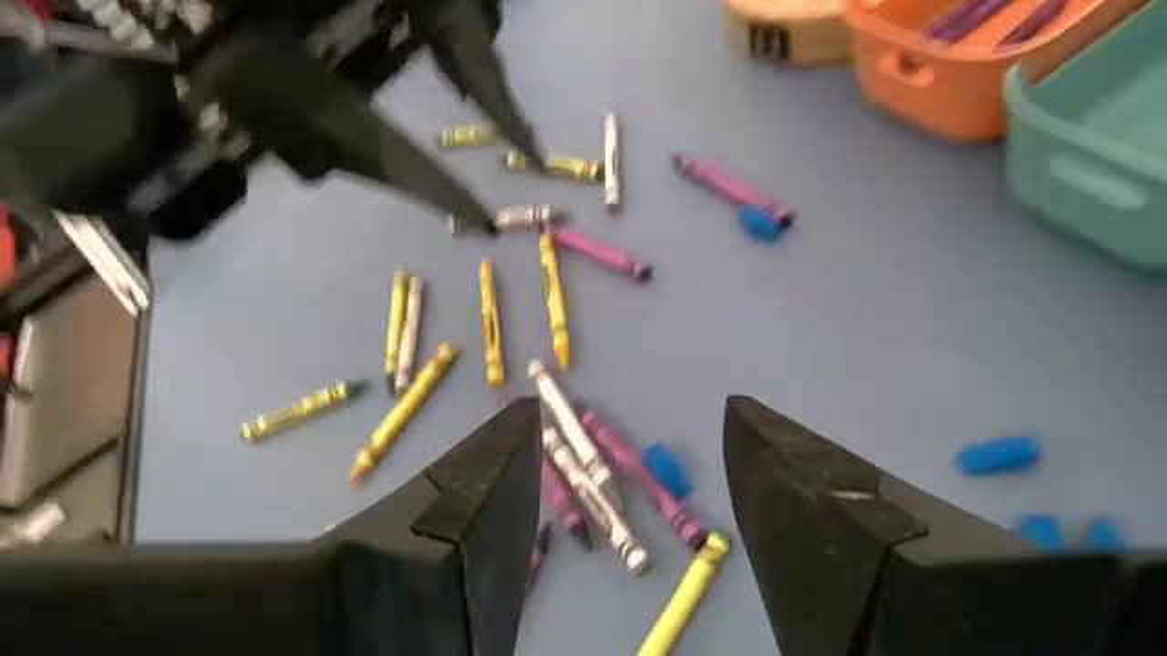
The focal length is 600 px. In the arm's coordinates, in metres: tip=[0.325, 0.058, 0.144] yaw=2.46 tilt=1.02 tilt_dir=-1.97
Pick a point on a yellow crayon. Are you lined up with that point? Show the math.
Yellow crayon: at (444, 358)
Going straight down, the gripper lands at: (774, 583)
Gap right in the image ~ -0.161 m
Gap up in the image ~ 0.131 m
Image right, in the arm's axes = (cos(yaw), sin(yaw)) = (cos(2.46), sin(2.46)) = (-0.777, 0.630)
Image up, in the arm's axes = (-sin(yaw), cos(yaw)) = (-0.630, -0.777)
Move = gap right * image right + gap up * image up = -0.161 * (-0.777, 0.630) + 0.131 * (-0.630, -0.777) = (0.043, -0.203) m
Goal = tip + move = (0.325, 0.058) + (0.043, -0.203) = (0.368, -0.145) m
Distance to move = sqrt(0.043**2 + (-0.203)**2) = 0.208 m
Lined up (within 0.02 m)? 0.208 >= 0.02, so no
